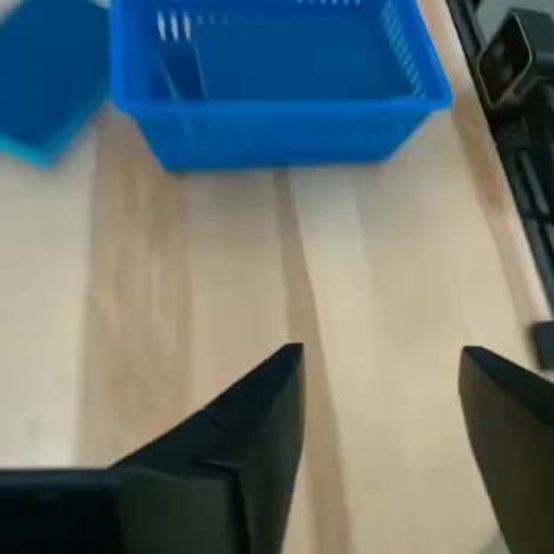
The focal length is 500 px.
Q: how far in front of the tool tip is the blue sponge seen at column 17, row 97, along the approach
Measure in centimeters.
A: Around 17.3 cm.
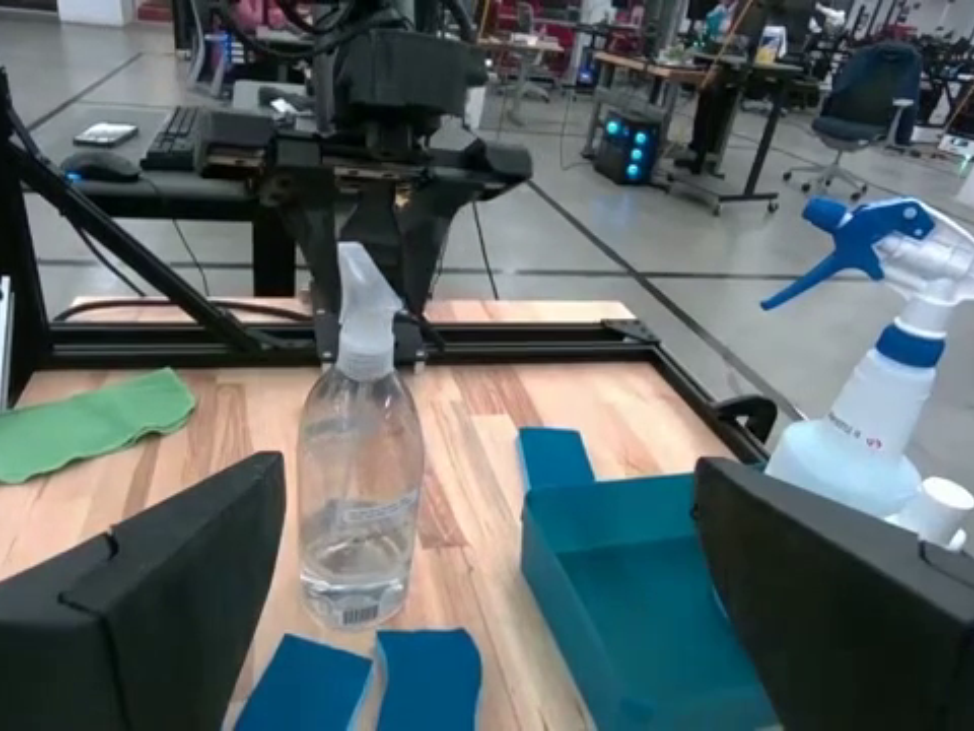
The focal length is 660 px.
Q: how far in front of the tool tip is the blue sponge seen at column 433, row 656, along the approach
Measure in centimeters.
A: Around 25.0 cm.
